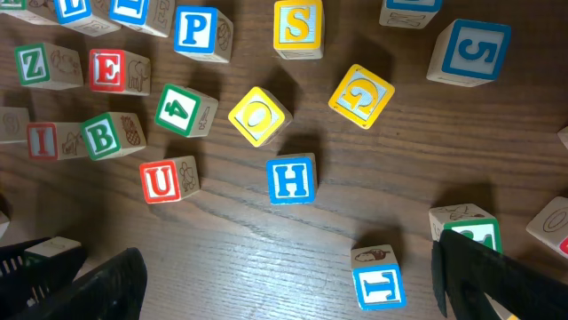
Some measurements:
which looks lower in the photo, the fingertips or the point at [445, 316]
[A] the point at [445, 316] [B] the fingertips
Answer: [A] the point at [445, 316]
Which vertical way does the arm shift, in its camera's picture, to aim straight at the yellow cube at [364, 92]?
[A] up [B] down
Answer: [A] up
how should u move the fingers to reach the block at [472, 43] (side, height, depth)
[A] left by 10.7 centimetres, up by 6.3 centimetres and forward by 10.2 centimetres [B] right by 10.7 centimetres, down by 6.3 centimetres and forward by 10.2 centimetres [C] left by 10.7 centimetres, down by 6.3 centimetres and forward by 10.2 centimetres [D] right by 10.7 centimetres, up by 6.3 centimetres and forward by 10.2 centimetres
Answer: [D] right by 10.7 centimetres, up by 6.3 centimetres and forward by 10.2 centimetres
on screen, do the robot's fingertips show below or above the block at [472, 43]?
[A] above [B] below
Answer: [B] below
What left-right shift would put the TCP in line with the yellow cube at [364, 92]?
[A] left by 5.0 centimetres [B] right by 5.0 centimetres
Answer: [B] right by 5.0 centimetres
